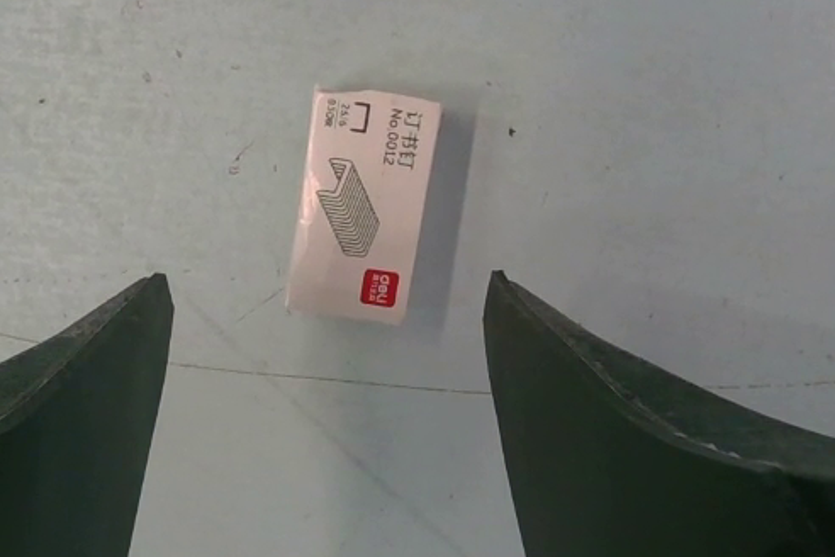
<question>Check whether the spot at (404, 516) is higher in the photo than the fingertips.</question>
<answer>No.</answer>
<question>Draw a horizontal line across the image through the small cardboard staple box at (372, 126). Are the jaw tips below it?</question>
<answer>Yes.</answer>
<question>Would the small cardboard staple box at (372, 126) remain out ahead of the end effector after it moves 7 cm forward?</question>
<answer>No.</answer>
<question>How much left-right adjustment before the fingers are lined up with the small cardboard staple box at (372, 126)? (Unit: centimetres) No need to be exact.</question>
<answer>right by 1</answer>
